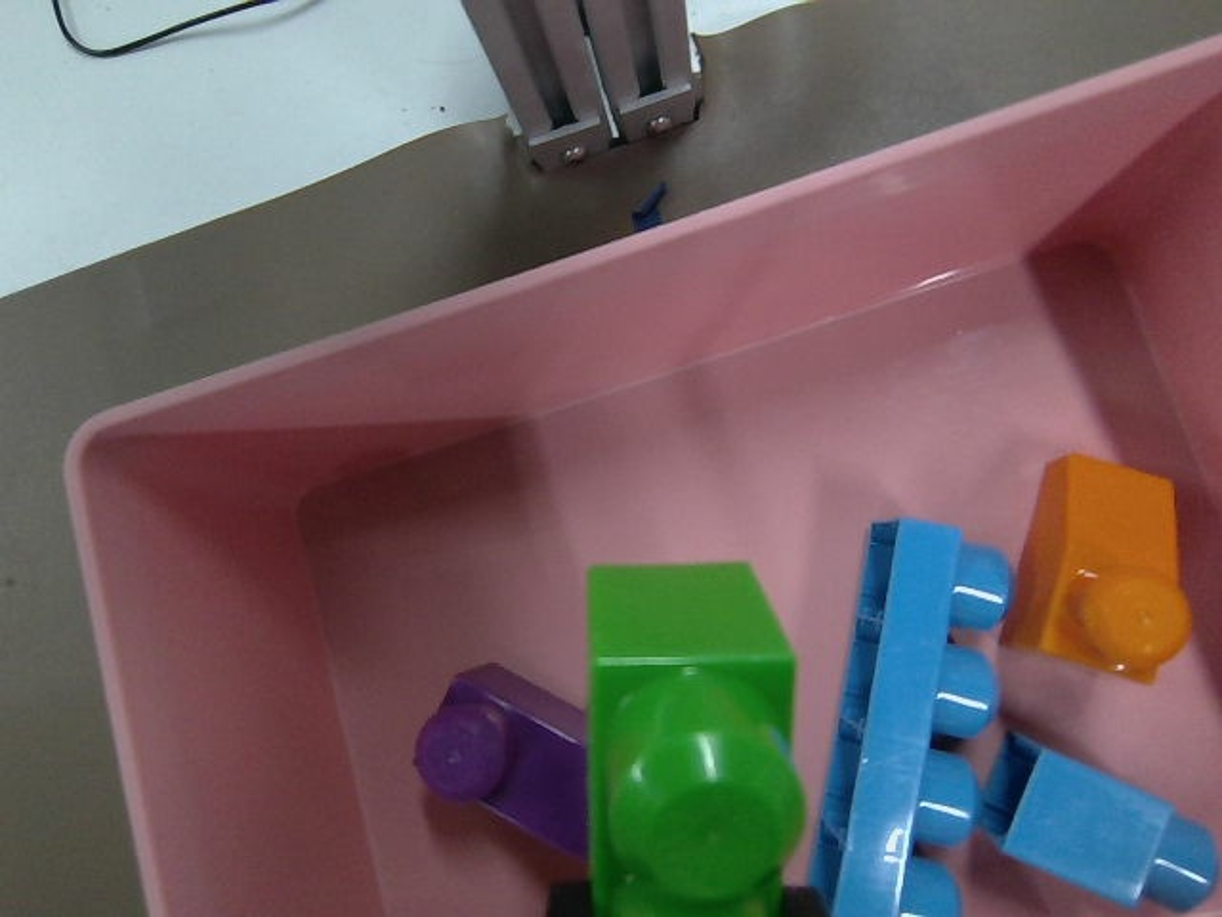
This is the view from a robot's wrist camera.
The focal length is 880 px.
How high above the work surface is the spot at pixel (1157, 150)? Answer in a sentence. It's 5.7 centimeters up.
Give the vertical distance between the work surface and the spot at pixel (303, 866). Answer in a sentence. Its height is 4.3 centimeters.
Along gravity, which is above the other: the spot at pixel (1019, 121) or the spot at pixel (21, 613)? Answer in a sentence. The spot at pixel (1019, 121) is higher.
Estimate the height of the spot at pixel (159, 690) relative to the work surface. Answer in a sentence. Its height is 8.9 centimeters.
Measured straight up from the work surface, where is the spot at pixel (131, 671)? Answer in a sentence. Its height is 9.8 centimeters.
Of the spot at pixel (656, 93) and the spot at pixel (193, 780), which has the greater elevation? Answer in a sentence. It's the spot at pixel (193, 780).
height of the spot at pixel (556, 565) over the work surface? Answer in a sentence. It's 0.0 centimeters up.
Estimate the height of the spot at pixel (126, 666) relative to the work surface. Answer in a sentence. Its height is 10.0 centimeters.
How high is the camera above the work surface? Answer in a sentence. It's 30.8 centimeters up.
